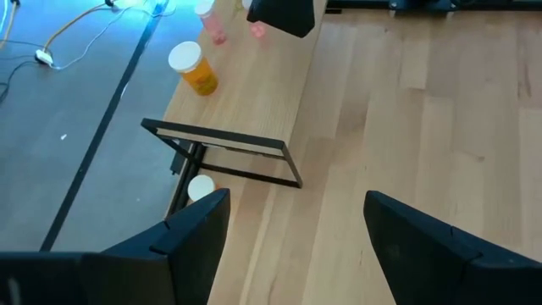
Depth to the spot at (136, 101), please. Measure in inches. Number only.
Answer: 68
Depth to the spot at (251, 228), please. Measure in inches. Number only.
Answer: 18
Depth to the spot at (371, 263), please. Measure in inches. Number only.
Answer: 16
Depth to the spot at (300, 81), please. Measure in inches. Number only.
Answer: 15
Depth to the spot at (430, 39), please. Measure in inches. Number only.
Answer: 21
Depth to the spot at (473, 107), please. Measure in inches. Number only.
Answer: 18
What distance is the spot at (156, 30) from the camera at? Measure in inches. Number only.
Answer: 78
